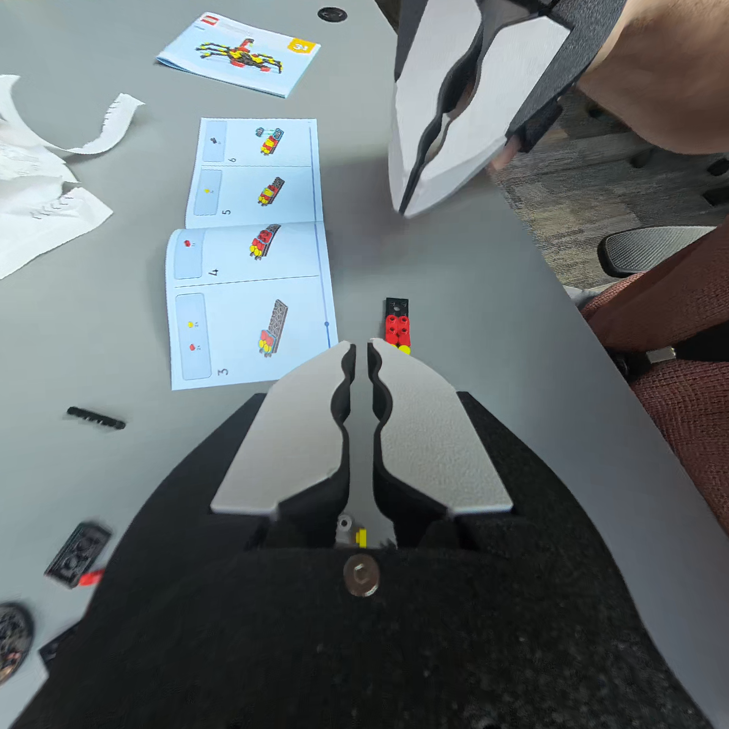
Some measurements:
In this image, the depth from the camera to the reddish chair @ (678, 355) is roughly 19.5 centimeters.
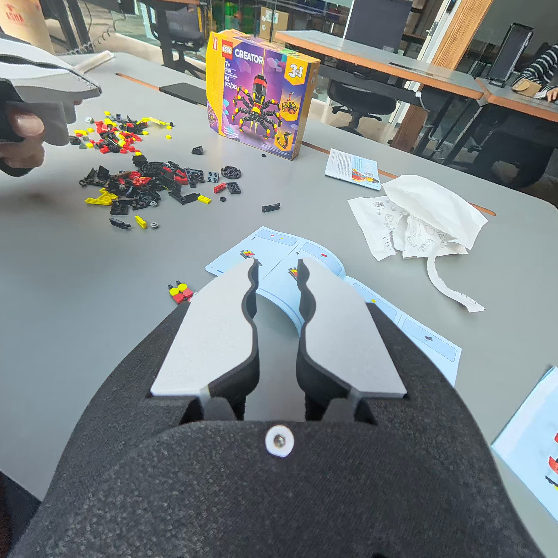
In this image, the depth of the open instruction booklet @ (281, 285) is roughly 22.4 centimeters.
